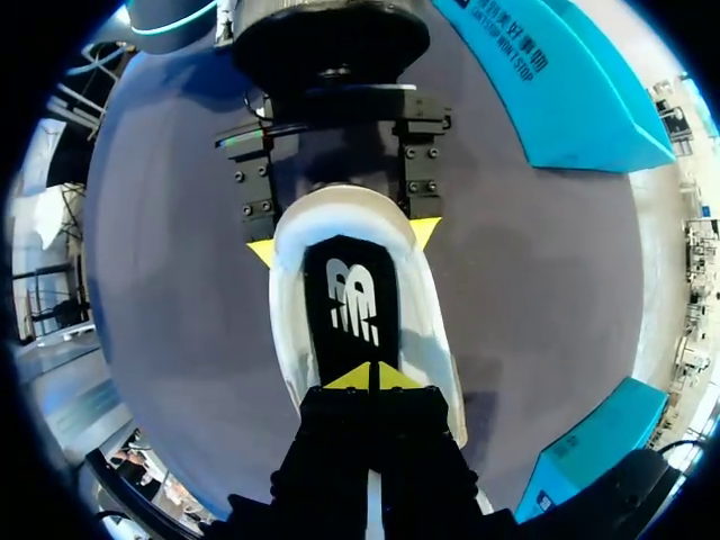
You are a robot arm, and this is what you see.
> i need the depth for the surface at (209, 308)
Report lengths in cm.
17.8 cm or so.
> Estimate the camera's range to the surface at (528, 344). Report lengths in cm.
Estimated at 20.7 cm.
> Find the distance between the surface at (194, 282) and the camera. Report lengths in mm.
174 mm from the camera.
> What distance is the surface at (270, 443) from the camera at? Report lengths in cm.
Roughly 19.2 cm.
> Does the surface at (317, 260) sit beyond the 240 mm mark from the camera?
no
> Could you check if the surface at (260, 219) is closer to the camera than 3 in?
no
